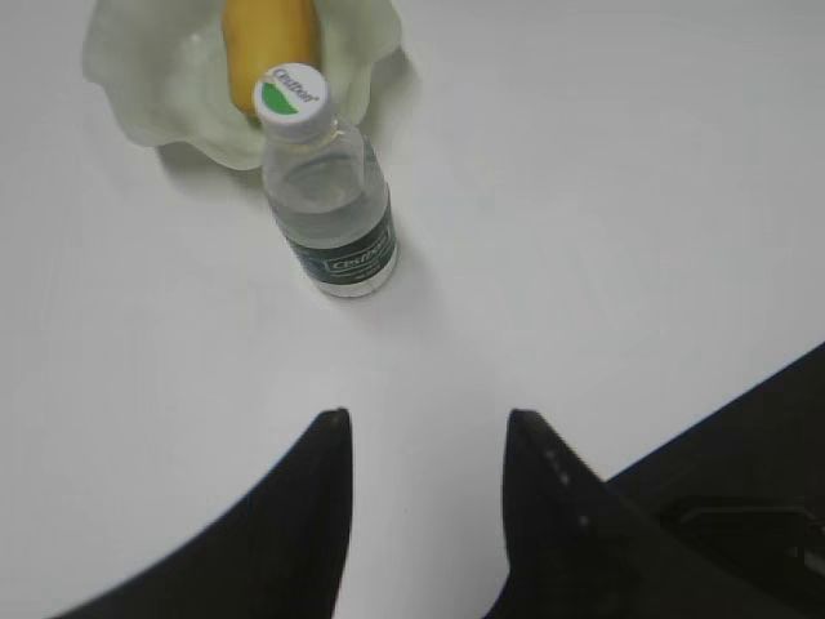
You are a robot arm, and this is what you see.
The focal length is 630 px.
how far till the fingertips are even with the pale green plate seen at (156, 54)
A) 186 centimetres B) 86 centimetres C) 40 centimetres
C) 40 centimetres

Could you estimate how far the bottle is from the fingertips of the gripper?
A) 20 centimetres B) 31 centimetres
A) 20 centimetres

Operator question: is the pale green plate to the gripper's left in this view?
A) Yes B) No
A) Yes

The pale green plate: how far above or below the gripper axis, as the wrist camera sees it?
A) down: 7 centimetres B) up: 7 centimetres
B) up: 7 centimetres

